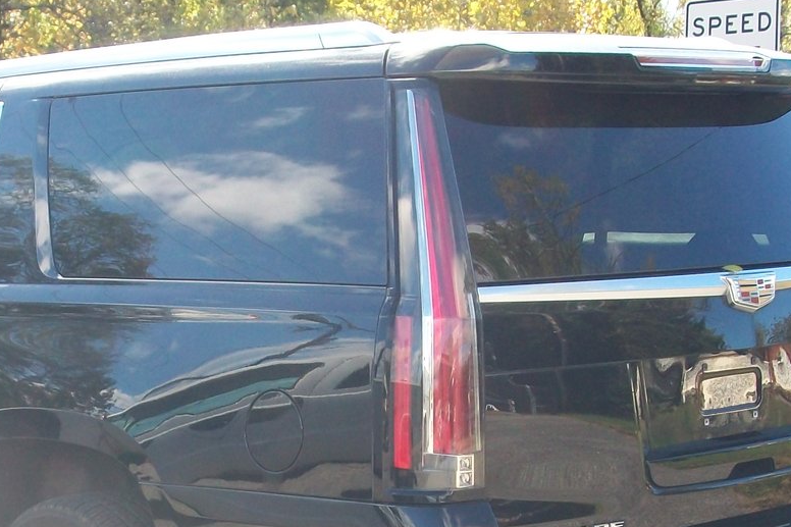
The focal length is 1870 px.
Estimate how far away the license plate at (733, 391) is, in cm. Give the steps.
Endpoints: (699, 390), (760, 390)
True size ≈ 13.6 cm
Size in the image = 760 - 699 = 61 px
Depth = focal length × true size / size in the image = 1870 × 13.6 / 61 = 416.9 cm
